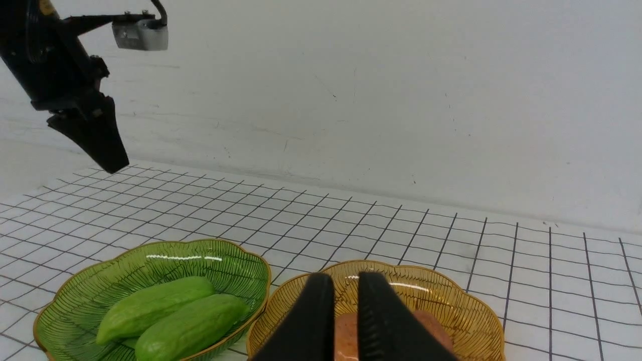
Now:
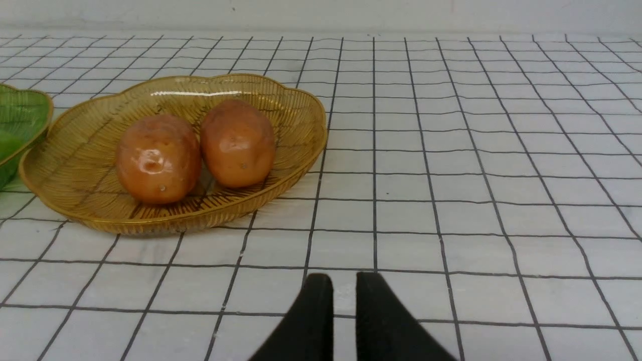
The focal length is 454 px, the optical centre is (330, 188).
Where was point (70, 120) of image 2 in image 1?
[283, 295]
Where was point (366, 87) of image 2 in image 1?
[542, 293]
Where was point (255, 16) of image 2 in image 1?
[433, 191]
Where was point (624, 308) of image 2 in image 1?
out of view
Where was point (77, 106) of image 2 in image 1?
[290, 282]
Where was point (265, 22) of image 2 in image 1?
[442, 197]
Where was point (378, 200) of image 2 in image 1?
out of view
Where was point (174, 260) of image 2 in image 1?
out of view
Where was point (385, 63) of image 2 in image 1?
[563, 264]
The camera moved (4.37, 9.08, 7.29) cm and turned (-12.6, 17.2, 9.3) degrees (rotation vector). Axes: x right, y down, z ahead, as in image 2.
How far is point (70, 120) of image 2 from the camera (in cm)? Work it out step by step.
In image 1: (283, 295)
Lens distortion: small
Without the rotation = (283, 295) rotated by (12.6, -17.2, -9.3) degrees = (151, 215)
Disparity in y = 215 - 120 = 95 px
Pixels from centre = 215 - 188 = 27 px
Depth = (focal length * move down - pixels from centre * move ahead) / disparity = (454 * 9.08 - 27 * 7.29) / 95 = (4122.32 - 196.83) / 95 = 3925.49 / 95 = 41.3 cm
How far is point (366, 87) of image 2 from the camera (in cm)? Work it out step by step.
In image 1: (542, 293)
Lens distortion: small
Without the rotation = (542, 293) rotated by (12.6, -17.2, -9.3) degrees = (395, 165)
Disparity in y = 165 - 87 = 78 px
Pixels from centre = 165 - 188 = -23 px
Depth = (focal length * move down - pixels from centre * move ahead) / disparity = (454 * 9.08 - (-23) * 7.29) / 78 = (4122.32 - (-167.67)) / 78 = 4289.99 / 78 = 55.0 cm
